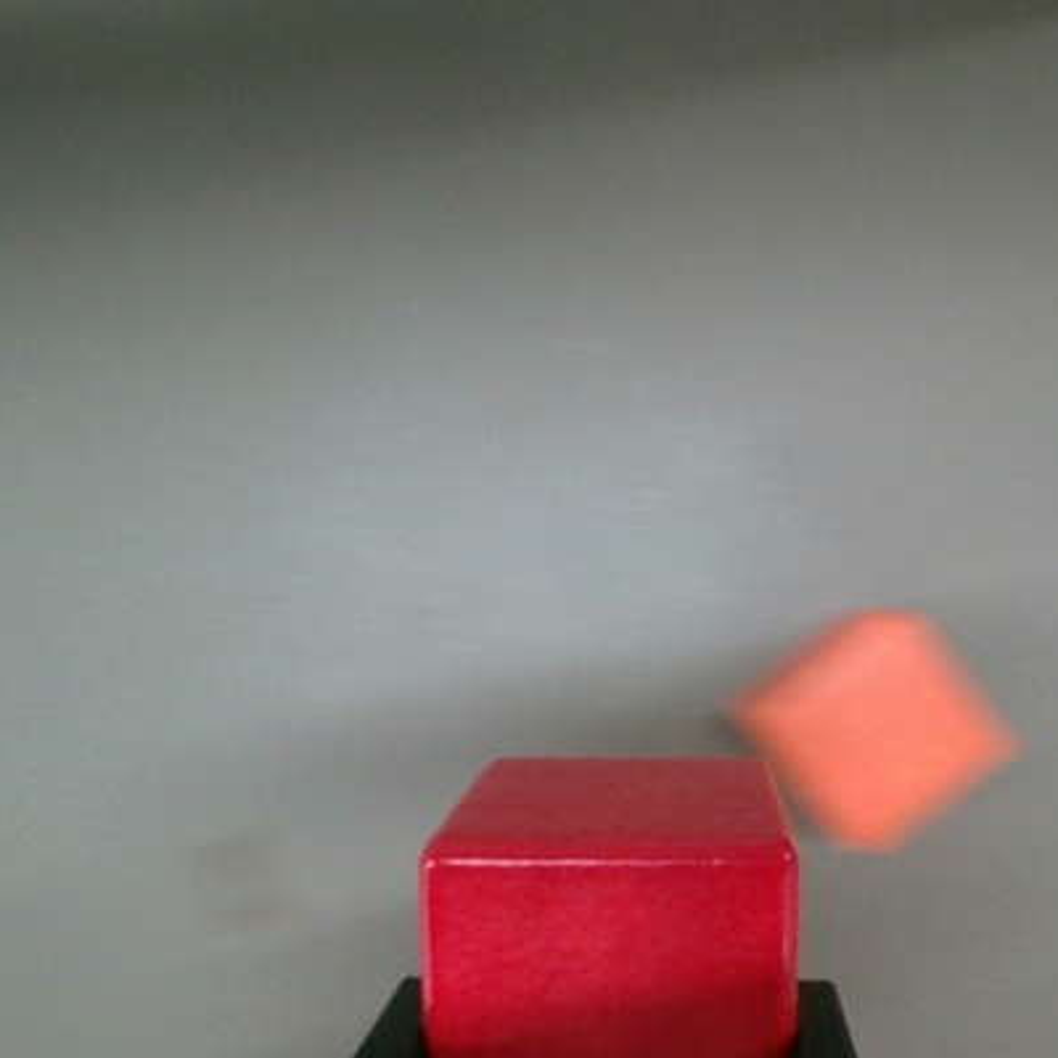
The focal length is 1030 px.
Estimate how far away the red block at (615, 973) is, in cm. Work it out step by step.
Real span ≈ 5.0 cm
Edge pixels: (424, 973), (794, 973)
Span in pixels = 794 - 424 = 370 px
Distance = focal length * real span / span in pixels = 1030 * 5.0 / 370 = 13.9 cm
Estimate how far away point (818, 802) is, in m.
0.28
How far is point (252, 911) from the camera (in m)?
0.32
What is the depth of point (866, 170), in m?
0.33
